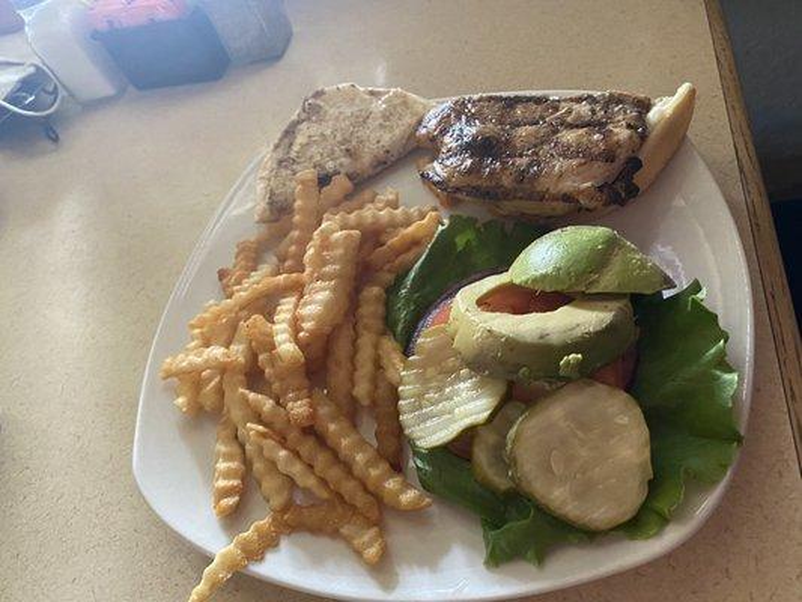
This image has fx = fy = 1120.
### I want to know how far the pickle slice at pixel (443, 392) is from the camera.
44.2 cm

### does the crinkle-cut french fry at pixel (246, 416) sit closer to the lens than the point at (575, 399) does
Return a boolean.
false

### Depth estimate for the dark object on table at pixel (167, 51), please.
70.8 cm

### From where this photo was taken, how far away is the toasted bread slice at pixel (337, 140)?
58.2 cm

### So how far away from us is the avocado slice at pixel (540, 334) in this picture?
41.3 cm

